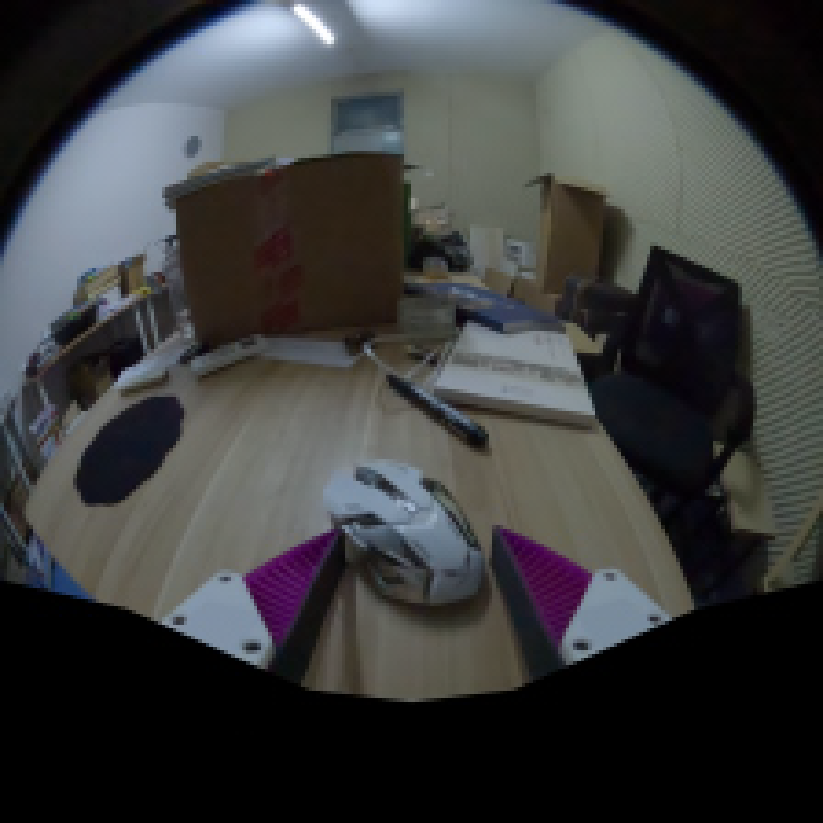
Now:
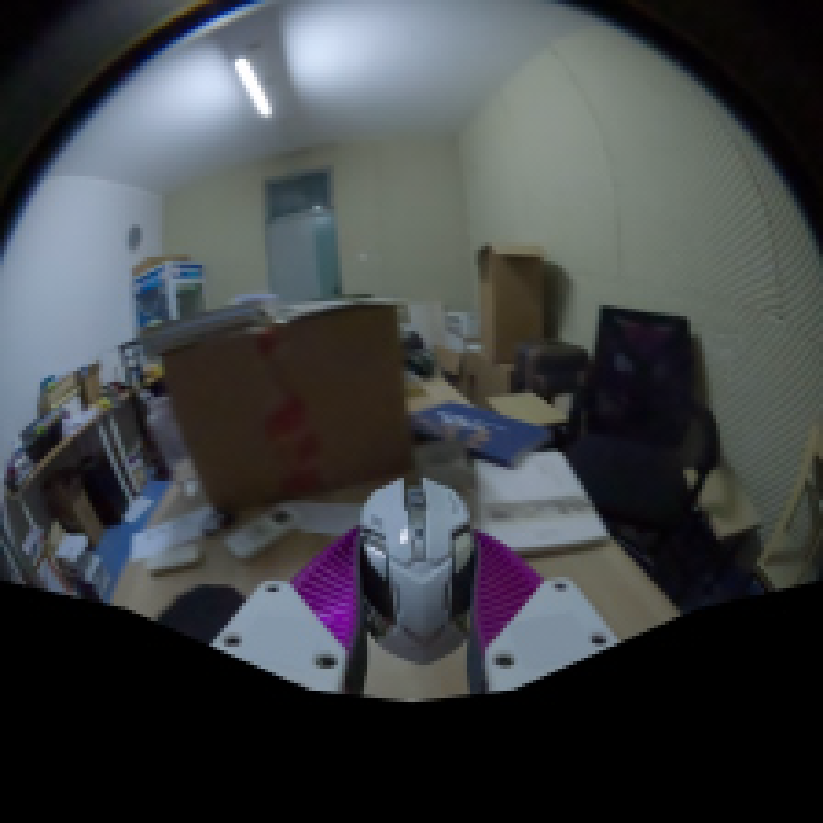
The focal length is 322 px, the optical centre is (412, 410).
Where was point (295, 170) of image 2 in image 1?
[366, 92]
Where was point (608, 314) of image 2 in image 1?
[658, 255]
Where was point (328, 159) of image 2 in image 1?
[400, 84]
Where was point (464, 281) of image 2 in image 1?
[530, 215]
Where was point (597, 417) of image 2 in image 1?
[633, 357]
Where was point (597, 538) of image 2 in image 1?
[581, 415]
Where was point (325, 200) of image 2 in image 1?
[395, 119]
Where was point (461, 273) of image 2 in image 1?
[527, 207]
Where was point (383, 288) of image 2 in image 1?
[446, 208]
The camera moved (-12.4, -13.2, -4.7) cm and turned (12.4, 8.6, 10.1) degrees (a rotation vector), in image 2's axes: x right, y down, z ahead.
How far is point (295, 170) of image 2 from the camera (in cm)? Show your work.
Match in image 1: (366, 92)
Lens distortion: too large to triangulate
Estimated depth ≈ 280.3 cm
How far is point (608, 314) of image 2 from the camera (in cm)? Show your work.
Match in image 1: (658, 255)
Lens distortion: too large to triangulate
Estimated depth ≈ 115.8 cm
